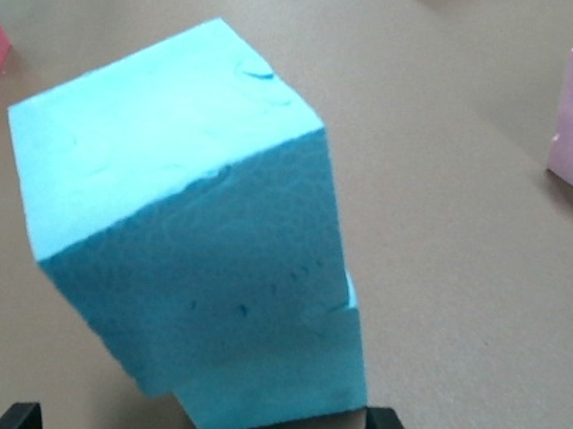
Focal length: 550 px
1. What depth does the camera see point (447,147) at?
27.7 cm, roughly.
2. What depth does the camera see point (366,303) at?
22.1 cm, roughly.
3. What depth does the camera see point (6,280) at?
26.1 cm, roughly.
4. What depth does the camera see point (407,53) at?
34.0 cm, roughly.
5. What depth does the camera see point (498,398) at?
18.7 cm, roughly.
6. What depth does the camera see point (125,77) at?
13.2 cm, roughly.
